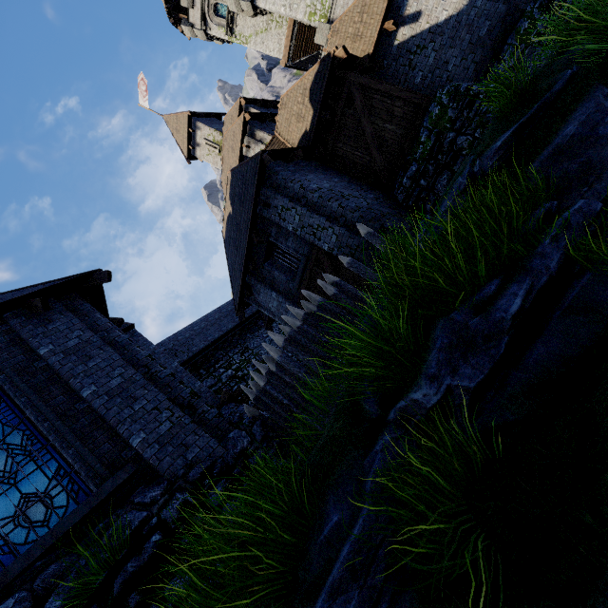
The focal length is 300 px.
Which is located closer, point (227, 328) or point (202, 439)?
point (202, 439)

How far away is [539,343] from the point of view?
2.52 m

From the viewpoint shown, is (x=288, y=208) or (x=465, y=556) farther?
(x=288, y=208)

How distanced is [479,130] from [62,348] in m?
11.8

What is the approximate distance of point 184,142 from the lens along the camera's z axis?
2742 cm

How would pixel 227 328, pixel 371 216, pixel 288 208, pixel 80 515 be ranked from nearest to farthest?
pixel 80 515 → pixel 371 216 → pixel 288 208 → pixel 227 328

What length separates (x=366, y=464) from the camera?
2.44m

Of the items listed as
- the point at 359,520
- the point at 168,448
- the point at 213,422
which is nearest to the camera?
the point at 359,520

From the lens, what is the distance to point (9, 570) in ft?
13.3

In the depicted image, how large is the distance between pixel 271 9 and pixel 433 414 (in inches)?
1728

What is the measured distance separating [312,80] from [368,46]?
119 inches

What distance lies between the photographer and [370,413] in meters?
2.74

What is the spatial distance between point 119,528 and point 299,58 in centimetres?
4432

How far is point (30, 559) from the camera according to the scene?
13.7 feet

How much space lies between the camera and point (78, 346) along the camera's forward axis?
668cm

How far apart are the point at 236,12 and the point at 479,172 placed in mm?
46531

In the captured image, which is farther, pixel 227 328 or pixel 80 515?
pixel 227 328

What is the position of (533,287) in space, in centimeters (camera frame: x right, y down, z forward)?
(190, -14, 252)

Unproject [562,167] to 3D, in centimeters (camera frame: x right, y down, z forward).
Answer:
(301, -159, 354)

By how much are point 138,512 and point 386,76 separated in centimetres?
1585

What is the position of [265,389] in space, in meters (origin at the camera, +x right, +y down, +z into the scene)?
(-0.82, 1.81, 6.46)

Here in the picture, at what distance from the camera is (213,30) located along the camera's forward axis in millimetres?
39031

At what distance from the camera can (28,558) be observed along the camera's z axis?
4.17m
